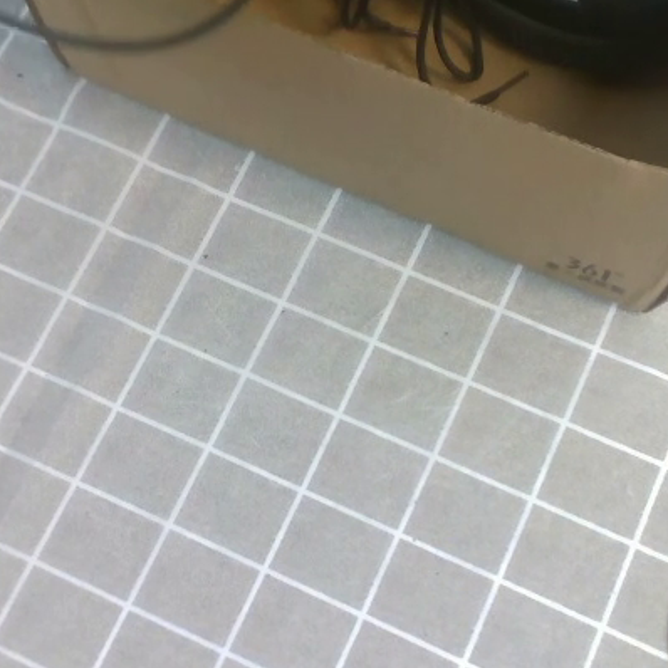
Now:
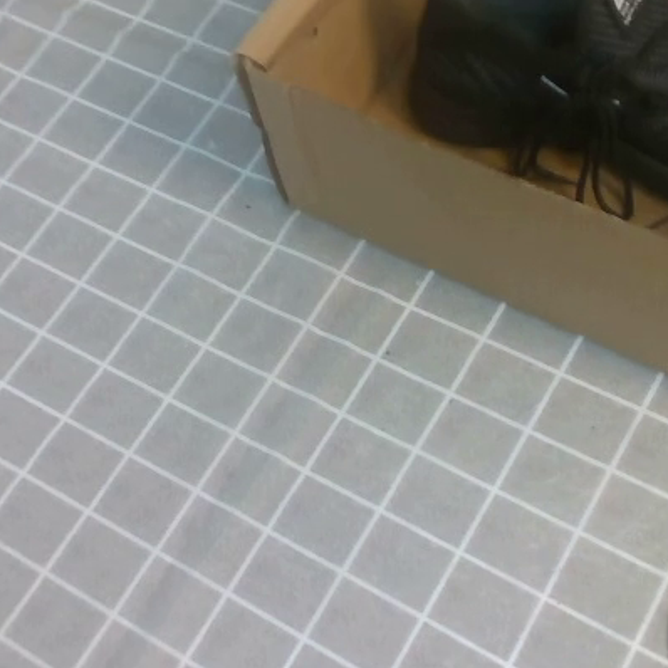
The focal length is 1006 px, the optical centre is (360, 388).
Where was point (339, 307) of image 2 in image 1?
[144, 202]
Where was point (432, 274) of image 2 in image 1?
[252, 156]
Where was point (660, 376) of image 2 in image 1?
[518, 269]
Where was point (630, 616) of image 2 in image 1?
[492, 547]
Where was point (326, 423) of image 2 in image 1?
[137, 347]
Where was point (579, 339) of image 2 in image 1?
[428, 229]
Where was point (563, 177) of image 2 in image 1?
[400, 28]
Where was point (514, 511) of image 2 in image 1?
[361, 437]
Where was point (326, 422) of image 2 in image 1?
[137, 345]
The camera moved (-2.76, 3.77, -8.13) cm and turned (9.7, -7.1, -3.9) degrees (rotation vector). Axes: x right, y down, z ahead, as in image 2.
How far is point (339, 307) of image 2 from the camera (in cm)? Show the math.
Same point in image 1: (144, 202)
Lens distortion: small
Corrected for the turn = (144, 202) rotated by (-9.7, 7.1, 3.9) degrees = (281, 367)
Disparity in y = 367 - 307 = 60 px
Pixels from centre = 367 - 388 = -21 px
Depth = (focal length · move down - pixels from centre · move ahead) / disparity = (1006 · 3.77 - (-21) · (-8.13)) / 60 = (3792.62 - 170.73) / 60 = 3621.89 / 60 = 60.4 cm
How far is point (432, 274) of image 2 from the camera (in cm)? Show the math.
Same point in image 1: (252, 156)
Lens distortion: small
Corrected for the turn = (252, 156) rotated by (-9.7, 7.1, 3.9) degrees = (388, 329)
Disparity in y = 329 - 274 = 55 px
Pixels from centre = 329 - 388 = -59 px
Depth = (focal length · move down - pixels from centre · move ahead) / disparity = (1006 · 3.77 - (-59) · (-8.13)) / 55 = (3792.62 - 479.67) / 55 = 3312.95 / 55 = 60.2 cm
